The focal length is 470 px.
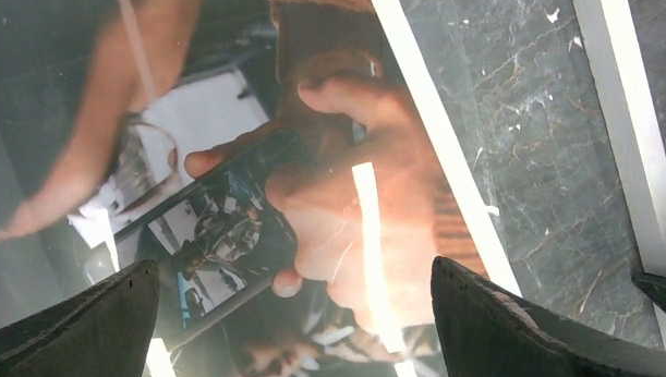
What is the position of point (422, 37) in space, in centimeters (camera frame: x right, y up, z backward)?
(5.3, 9.0, -29.1)

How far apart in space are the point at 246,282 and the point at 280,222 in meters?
0.04

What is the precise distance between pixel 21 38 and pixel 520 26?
0.941ft

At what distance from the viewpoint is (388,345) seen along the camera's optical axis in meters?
0.29

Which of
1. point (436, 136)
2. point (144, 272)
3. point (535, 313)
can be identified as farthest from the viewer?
point (436, 136)

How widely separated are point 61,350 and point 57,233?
171 mm

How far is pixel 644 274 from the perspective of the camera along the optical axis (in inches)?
14.05

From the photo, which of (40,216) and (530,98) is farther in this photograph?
(530,98)

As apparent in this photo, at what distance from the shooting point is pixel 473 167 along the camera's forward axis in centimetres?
30.6

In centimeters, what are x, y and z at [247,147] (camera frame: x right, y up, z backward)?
(-4.7, 2.2, -25.6)

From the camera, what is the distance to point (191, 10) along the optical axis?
0.24m

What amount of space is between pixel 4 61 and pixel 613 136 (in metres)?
0.37

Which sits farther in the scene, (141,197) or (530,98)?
(530,98)

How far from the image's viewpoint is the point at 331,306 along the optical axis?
276 mm

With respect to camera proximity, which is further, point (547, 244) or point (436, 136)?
point (547, 244)

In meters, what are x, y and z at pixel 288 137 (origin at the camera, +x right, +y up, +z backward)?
(-0.025, 0.028, -0.263)

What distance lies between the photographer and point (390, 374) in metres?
0.29

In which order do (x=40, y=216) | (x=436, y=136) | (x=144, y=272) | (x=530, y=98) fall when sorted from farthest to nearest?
1. (x=530, y=98)
2. (x=436, y=136)
3. (x=40, y=216)
4. (x=144, y=272)

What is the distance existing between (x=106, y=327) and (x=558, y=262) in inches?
12.19

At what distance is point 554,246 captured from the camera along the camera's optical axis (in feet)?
1.08

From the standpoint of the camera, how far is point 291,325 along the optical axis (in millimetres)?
269

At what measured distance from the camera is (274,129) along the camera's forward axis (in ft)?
0.85

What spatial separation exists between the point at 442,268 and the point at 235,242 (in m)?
0.15
